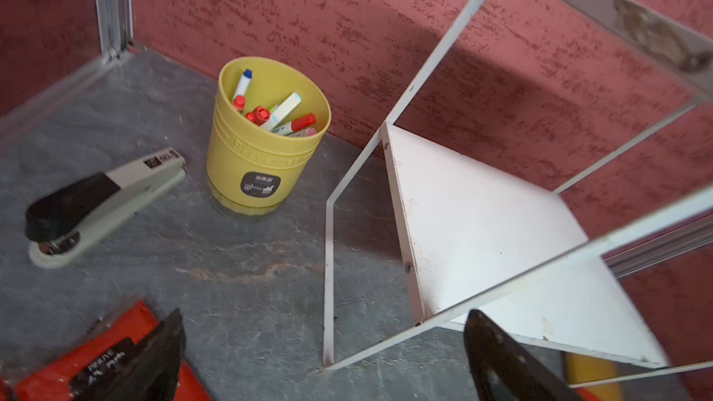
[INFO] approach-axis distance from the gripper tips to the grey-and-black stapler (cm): 15.0
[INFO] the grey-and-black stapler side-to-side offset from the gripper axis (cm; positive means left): 20.3
